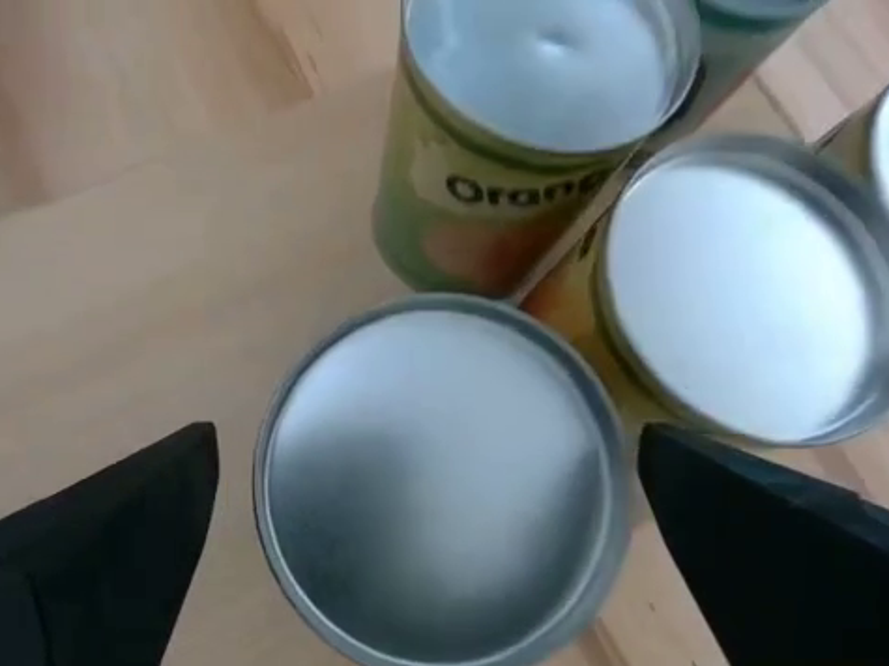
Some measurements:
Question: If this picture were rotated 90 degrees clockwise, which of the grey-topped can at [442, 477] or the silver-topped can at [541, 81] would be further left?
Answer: The grey-topped can

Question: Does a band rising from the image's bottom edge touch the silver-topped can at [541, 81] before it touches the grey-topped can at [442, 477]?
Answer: No

